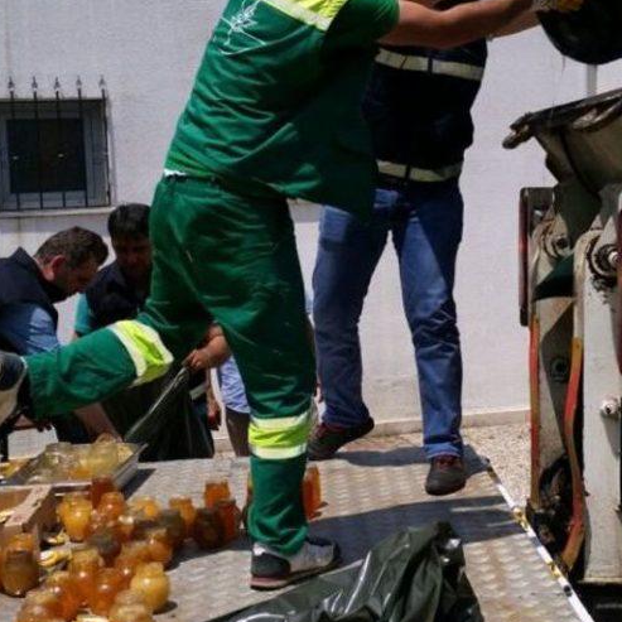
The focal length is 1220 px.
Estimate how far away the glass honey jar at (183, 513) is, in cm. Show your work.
Opposite edges: (170, 499), (190, 533)
Real size ~ 11.1 cm
Size in pixels = sqrt((190 - 170)**2 + (533 - 499)**2) = 39 px
Distance from the camera = focal length * real size / size in pixels = 1220 * 11.1 / 39 = 347.2 cm
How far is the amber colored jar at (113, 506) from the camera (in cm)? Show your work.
Opposite edges: (111, 491), (111, 521)
Real size ~ 8.4 cm
Size in pixels = 521 - 491 = 30 px
Distance from the camera = focal length * real size / size in pixels = 1220 * 8.4 / 30 = 341.6 cm
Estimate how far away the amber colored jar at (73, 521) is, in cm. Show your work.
Opposite edges: (75, 493), (75, 542)
Real size ~ 13.6 cm
Size in pixels = 542 - 493 = 49 px
Distance from the camera = focal length * real size / size in pixels = 1220 * 13.6 / 49 = 338.6 cm
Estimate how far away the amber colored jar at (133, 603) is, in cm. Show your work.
Opposite edges: (108, 615), (152, 615)
Real size ~ 9.4 cm
Size in pixels = 152 - 108 = 44 px
Distance from the camera = focal length * real size / size in pixels = 1220 * 9.4 / 44 = 260.6 cm
